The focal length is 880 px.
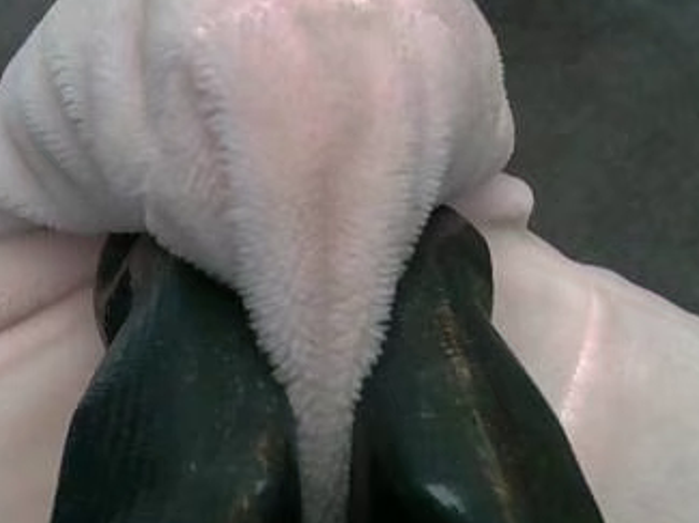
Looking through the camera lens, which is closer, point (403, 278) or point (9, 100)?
point (403, 278)

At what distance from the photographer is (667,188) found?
1.609ft

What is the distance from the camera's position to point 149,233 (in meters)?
0.07

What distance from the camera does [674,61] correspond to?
1.728 feet

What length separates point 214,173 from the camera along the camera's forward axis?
6.5 cm

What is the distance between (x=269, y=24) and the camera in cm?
6.7

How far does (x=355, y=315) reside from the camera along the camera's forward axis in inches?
2.49

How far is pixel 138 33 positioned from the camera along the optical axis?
0.236ft

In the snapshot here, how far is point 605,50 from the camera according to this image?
539 millimetres

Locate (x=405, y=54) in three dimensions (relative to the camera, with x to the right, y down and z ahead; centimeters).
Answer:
(0.5, -1.7, 7.1)

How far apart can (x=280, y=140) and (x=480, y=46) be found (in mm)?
29

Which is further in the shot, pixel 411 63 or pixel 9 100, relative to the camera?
pixel 9 100

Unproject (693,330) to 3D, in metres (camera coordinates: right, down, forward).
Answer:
(0.052, 0.010, 0.145)

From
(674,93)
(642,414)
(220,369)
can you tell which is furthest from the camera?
(674,93)

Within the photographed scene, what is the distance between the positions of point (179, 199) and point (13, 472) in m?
0.06

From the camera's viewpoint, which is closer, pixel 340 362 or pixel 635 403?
pixel 340 362

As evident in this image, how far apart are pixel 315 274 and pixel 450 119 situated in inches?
0.82

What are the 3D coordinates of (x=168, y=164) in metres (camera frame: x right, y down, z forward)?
(-0.014, -0.008, 0.067)

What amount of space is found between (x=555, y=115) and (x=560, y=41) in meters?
0.06

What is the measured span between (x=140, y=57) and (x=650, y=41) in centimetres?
51.8

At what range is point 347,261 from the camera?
64 mm

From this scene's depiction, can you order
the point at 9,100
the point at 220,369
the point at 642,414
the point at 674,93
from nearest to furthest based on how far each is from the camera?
the point at 220,369, the point at 9,100, the point at 642,414, the point at 674,93
